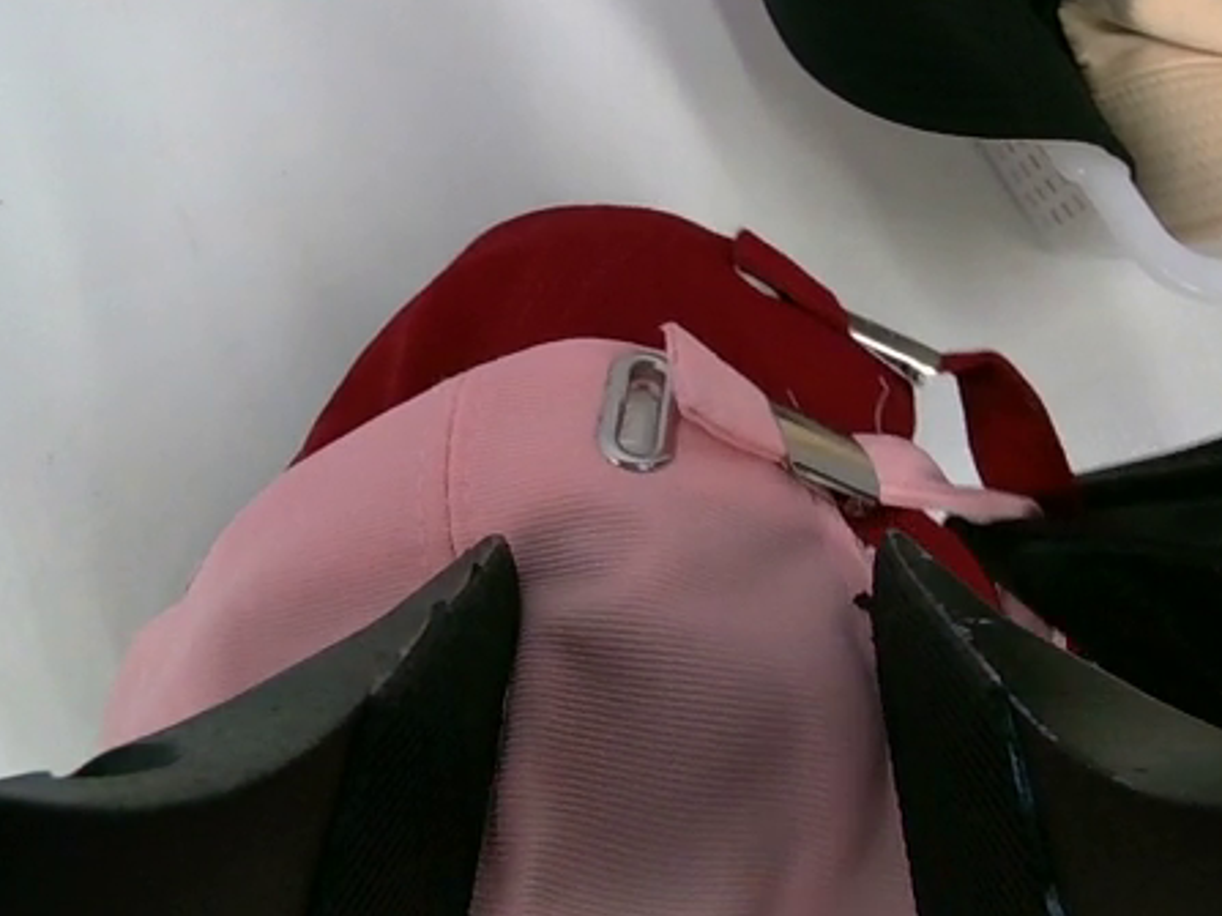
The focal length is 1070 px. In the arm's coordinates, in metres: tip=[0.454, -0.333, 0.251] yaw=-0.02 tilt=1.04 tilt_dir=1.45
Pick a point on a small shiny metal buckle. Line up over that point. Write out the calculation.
Small shiny metal buckle: pixel (635, 392)
Spot straight below the gripper: (680, 543)
Offset right in the image ≈ -0.007 m
Offset up in the image ≈ 0.020 m
Image right, in the arm's axes = (cos(yaw), sin(yaw)) = (cos(-0.02), sin(-0.02)) = (1.000, -0.020)
Image up, in the arm's axes = (-sin(yaw), cos(yaw)) = (0.020, 1.000)
Move = offset right * image right + offset up * image up = -0.007 * (1.000, -0.020) + 0.020 * (0.020, 1.000) = (-0.007, 0.020) m
Target = tip + move = (0.454, -0.333) + (-0.007, 0.020) = (0.447, -0.313) m
Distance to move = sqrt((-0.007)^2 + 0.020^2) = 0.021 m
Lined up to begin with (within 0.02 m)? 0.021 >= 0.02, so no
